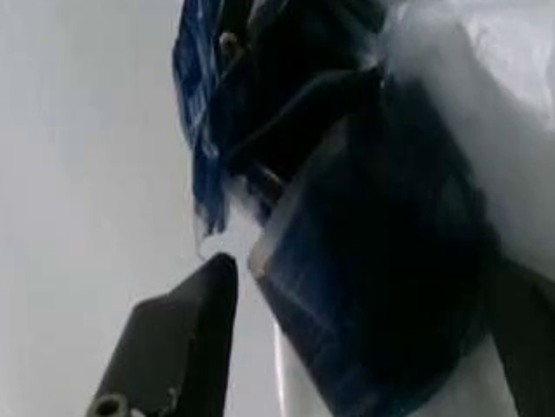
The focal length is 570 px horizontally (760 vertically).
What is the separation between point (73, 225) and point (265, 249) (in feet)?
0.671

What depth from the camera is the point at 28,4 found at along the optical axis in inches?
10.72

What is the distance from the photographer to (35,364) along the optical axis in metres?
0.392

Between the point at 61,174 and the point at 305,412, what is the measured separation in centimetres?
18.0

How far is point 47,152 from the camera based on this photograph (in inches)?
11.64

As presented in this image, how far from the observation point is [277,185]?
4.75 inches

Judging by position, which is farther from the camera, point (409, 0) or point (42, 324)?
point (42, 324)

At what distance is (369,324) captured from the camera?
0.373 ft

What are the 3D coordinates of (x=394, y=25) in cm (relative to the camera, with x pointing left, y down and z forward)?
(-2.7, -3.1, 13.2)

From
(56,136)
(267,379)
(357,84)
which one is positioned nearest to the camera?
(357,84)

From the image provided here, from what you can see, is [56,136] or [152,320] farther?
[56,136]

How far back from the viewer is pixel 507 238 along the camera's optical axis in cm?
11.6

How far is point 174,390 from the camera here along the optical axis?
0.280 feet

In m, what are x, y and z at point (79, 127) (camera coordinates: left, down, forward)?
(0.090, -0.027, 0.266)

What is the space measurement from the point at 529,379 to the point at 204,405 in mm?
57

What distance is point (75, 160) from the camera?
0.906 ft

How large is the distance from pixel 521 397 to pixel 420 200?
0.114 ft
